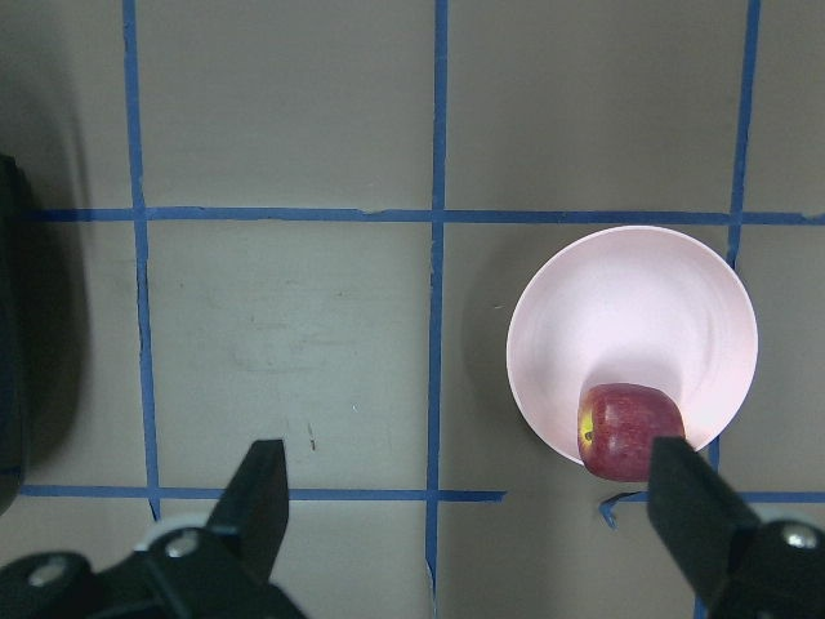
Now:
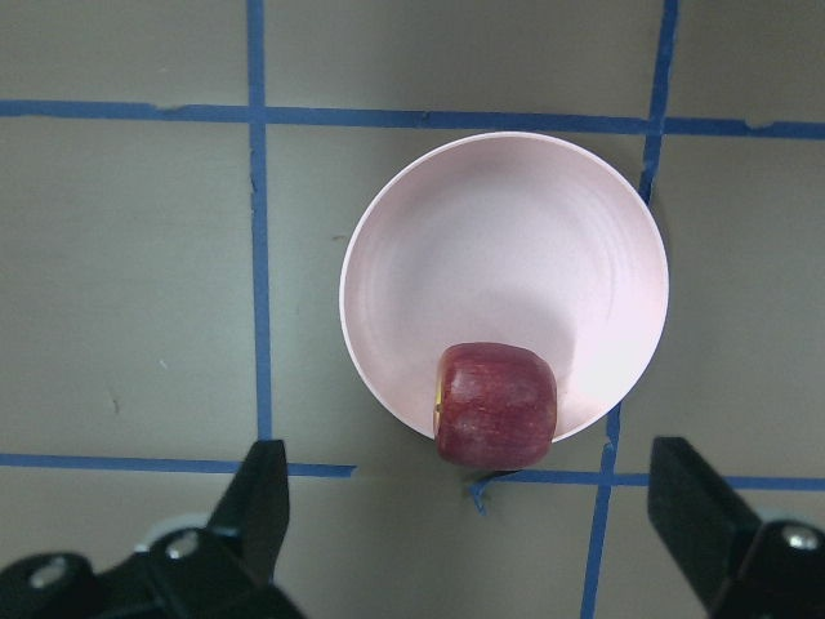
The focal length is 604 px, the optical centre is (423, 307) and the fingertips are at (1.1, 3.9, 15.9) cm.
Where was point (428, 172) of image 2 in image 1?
[572, 256]
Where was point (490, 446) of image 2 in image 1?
[639, 460]
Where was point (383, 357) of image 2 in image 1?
[537, 397]
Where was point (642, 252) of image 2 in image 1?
[734, 312]
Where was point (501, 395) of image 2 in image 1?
[645, 420]
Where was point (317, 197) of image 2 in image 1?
[481, 277]
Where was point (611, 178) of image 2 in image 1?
[709, 257]
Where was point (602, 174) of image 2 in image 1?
[702, 255]
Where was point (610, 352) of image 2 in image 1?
[712, 391]
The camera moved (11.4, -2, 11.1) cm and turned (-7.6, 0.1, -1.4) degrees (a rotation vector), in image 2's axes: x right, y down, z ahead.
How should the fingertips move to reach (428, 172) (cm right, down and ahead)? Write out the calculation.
Match in image 1: (572, 256)
Lens distortion: small
Corrected for the turn = (572, 256) rotated by (7.6, -0.1, 1.4) degrees = (576, 178)
Shift in x = 576 - 428 = 148 px
Pixels from centre = 576 - 423 = 153 px
Depth = (focal length * move right - pixels from centre * move ahead) / shift = (604 * 11.4 - 153 * 11.1) / 148 = (6885.6 - 1698.3) / 148 = 5187.3 / 148 = 35.0 cm
Right of the camera = (x - centre x) * depth / focal length = (428 - 423) * 35.0 / 604 = 0.3 cm
Down from the camera = (y - centre y) * depth / focal length = (172 - 307) * 35.0 / 604 = -7.8 cm
Offset = (right, down, depth) - fingertips = (0.3, -7.8, 35.0) - (1.1, 3.9, 15.9) = (-0.8, -11.7, 19.1) cm
Would the fingertips close on that exact spot? no
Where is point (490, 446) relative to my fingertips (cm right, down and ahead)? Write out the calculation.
Match in image 1: (639, 460)
Lens distortion: small
Corrected for the turn = (639, 460) rotated by (7.6, -0.1, 1.4) degrees = (630, 382)
Shift in x = 630 - 490 = 140 px
Pixels from centre = 630 - 423 = 207 px
Depth = (focal length * move right - pixels from centre * move ahead) / shift = (604 * 11.4 - 207 * 11.1) / 140 = (6885.6 - 2297.7) / 140 = 4587.9 / 140 = 32.8 cm
Right of the camera = (x - centre x) * depth / focal length = (490 - 423) * 32.8 / 604 = 3.6 cm
Down from the camera = (y - centre y) * depth / focal length = (446 - 307) * 32.8 / 604 = 7.5 cm
Offset = (right, down, depth) - fingertips = (3.6, 7.5, 32.8) - (1.1, 3.9, 15.9) = (2.5, 3.6, 16.9) cm
Would the fingertips close on that exact spot? no
